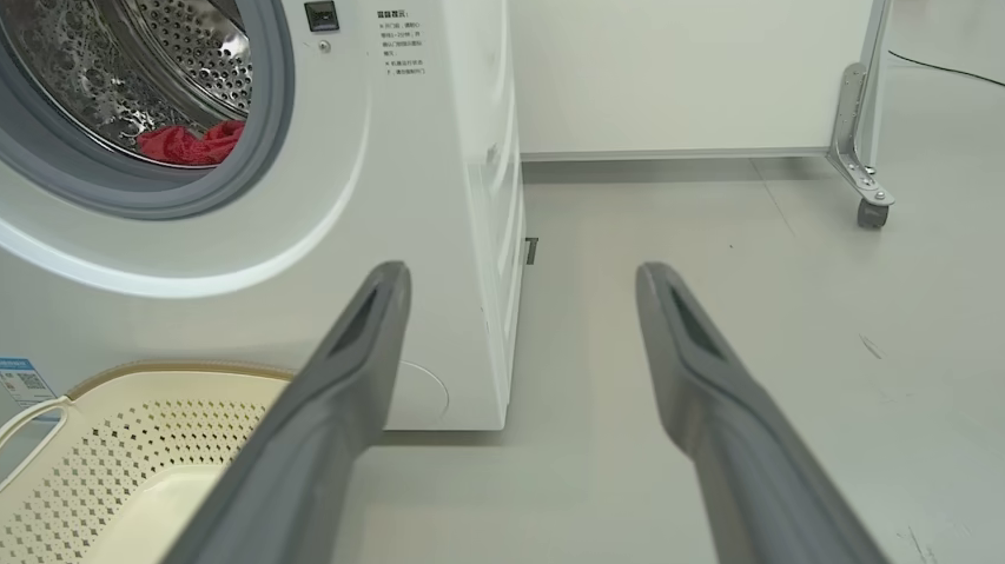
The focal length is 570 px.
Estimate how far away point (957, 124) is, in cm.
120.7
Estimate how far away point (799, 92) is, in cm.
95.2
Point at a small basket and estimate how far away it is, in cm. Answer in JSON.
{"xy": [63, 535], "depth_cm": 51.5}
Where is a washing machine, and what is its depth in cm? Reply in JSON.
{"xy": [131, 13], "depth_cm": 73.5}
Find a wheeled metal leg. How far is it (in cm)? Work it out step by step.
Pixel: (874, 205)
Edges: (841, 83), (870, 228)
Size in the image = sqrt((870 - 841)^2 + (228 - 83)^2) = 148 px
Actual size: about 25.0 cm
Depth = focal length * actual size / size in the image = 570 * 25.0 / 148 = 96.3 cm
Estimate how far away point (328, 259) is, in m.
0.488
